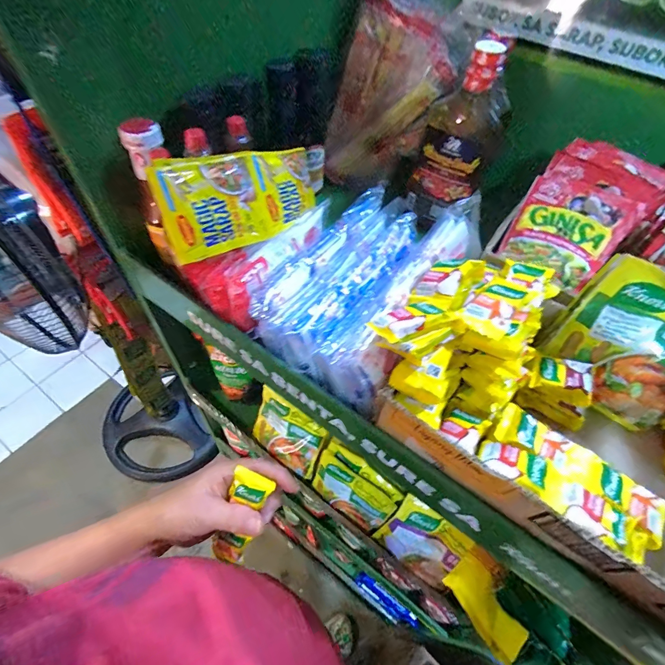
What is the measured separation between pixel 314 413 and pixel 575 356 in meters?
0.239

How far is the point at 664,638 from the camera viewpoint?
22.3cm

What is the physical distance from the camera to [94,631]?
212mm

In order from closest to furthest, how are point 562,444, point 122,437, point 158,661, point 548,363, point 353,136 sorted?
point 158,661 → point 562,444 → point 548,363 → point 353,136 → point 122,437

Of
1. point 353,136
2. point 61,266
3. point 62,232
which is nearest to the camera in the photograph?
point 62,232

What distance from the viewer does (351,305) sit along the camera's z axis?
1.011 feet

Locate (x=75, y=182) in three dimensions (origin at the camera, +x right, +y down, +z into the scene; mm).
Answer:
(-250, -146, 346)

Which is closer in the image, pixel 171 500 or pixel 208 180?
pixel 208 180

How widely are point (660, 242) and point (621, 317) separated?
0.182m

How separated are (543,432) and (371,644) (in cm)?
109.6

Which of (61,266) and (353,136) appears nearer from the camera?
(353,136)

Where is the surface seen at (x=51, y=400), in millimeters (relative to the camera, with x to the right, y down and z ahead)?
(-1144, 278, 1451)

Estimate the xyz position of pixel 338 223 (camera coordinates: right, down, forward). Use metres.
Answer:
(0.006, -0.110, 0.360)

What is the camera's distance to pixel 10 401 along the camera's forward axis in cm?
143.2

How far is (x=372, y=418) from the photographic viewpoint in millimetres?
277

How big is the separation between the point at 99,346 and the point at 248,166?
1476 millimetres

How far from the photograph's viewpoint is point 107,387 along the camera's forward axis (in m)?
1.429

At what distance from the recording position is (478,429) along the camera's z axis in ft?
0.941

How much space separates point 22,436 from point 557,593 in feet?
6.018

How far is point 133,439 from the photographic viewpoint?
1.291 metres

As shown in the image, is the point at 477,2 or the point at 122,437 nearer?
the point at 477,2

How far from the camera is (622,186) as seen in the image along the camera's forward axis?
38.0 cm

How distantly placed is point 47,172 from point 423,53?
1.373ft
